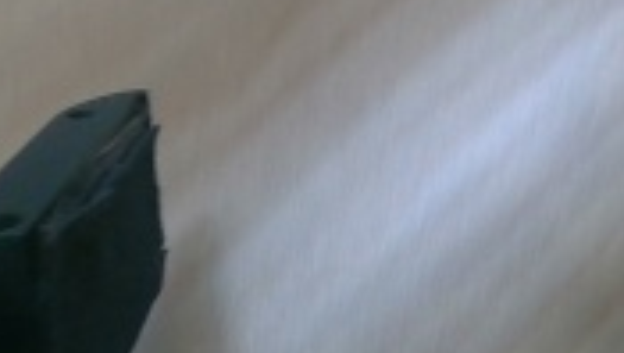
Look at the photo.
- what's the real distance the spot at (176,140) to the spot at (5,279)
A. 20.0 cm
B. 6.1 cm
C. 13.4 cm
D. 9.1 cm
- B
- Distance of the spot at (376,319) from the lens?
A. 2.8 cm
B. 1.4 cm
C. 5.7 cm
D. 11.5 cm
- D
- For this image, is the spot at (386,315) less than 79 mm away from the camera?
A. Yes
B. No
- B
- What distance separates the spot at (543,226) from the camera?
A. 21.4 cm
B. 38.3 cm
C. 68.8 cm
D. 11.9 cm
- D
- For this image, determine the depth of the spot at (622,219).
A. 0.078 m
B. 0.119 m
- B
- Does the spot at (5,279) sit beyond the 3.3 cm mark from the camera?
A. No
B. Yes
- B
